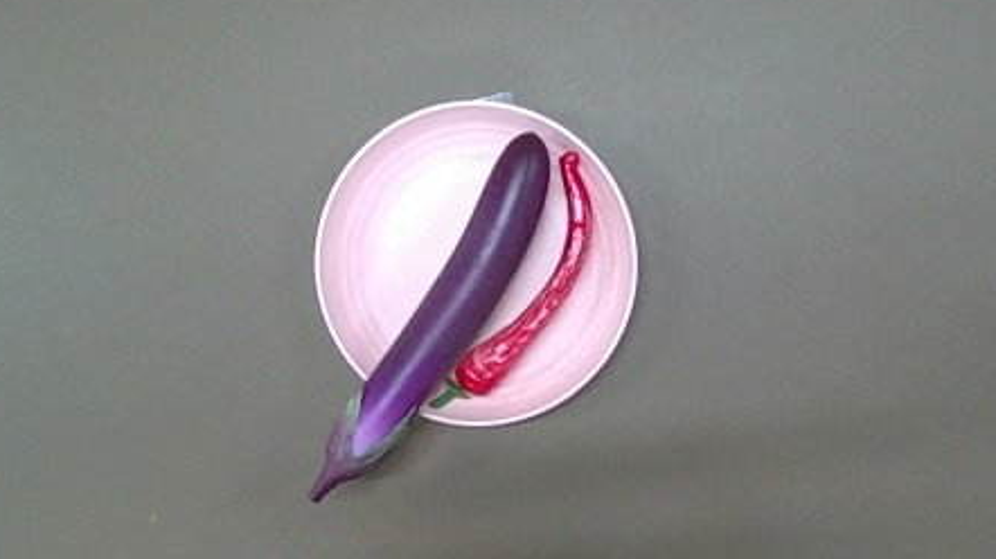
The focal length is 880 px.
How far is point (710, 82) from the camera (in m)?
0.541
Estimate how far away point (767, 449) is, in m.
0.556
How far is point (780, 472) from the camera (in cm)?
55.7
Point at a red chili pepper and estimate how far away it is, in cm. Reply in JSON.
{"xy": [492, 359], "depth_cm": 53.9}
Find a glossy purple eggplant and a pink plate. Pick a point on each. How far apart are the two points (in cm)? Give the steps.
Glossy purple eggplant: pixel (483, 264), depth ≈ 51.2 cm
Pink plate: pixel (402, 201), depth ≈ 54.8 cm
Gap in the image plane ≈ 6.9 cm
Depth gap = 54.8 - 51.2 = 3.6 cm
Total distance = sqrt(gap in the image plane^2 + depth gap^2) = sqrt(6.9^2 + 3.6^2) = 7.8 cm
